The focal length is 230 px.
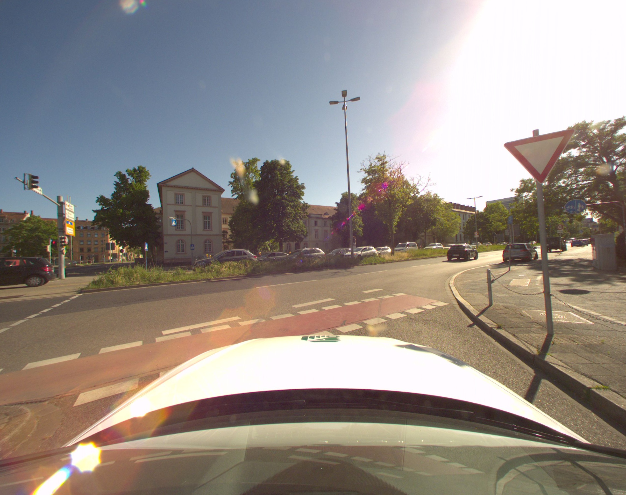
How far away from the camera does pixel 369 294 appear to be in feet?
25.2

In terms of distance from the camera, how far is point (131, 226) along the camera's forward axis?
35707 mm

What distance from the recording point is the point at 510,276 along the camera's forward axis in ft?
33.7

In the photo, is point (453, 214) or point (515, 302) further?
point (453, 214)

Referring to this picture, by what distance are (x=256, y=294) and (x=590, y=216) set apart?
2840 cm

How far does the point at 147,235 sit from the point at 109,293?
1228 inches

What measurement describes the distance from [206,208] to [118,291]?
110 ft

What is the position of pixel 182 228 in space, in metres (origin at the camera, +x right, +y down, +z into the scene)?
(-24.46, -3.21, 42.49)

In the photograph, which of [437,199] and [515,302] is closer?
[515,302]

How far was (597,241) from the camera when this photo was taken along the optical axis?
10824mm

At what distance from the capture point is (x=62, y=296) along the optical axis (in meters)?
8.62

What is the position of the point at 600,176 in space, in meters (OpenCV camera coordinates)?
(20.02, -4.84, 16.55)

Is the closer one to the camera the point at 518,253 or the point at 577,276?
the point at 577,276

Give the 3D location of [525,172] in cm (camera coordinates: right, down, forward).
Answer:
(334, -116, 376)

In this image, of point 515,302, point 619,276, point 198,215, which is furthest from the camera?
point 198,215

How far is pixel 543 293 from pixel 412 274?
631 cm

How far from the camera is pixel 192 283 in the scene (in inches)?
439

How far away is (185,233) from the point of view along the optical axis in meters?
38.3

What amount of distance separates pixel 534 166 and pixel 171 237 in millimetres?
42771

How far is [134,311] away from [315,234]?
243 ft

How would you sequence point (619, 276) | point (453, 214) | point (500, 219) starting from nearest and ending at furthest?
point (619, 276), point (453, 214), point (500, 219)

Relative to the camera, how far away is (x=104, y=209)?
3600 cm

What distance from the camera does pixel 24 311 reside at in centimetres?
640
